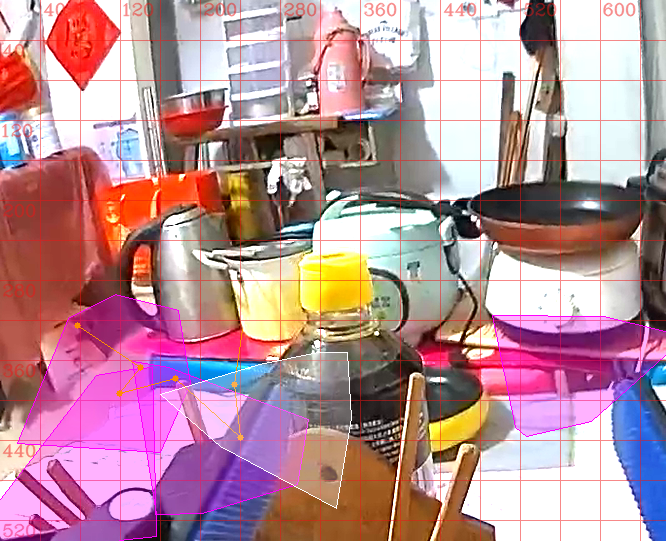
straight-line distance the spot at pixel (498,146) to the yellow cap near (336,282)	7 feet
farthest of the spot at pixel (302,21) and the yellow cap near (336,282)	The spot at pixel (302,21)
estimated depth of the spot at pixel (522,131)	7 feet
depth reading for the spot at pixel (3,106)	8 feet
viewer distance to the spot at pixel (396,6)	7 feet
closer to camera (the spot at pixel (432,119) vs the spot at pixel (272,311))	The spot at pixel (272,311)
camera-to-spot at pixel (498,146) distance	7 feet
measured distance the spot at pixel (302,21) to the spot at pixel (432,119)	2 feet
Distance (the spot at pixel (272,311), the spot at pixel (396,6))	5 feet
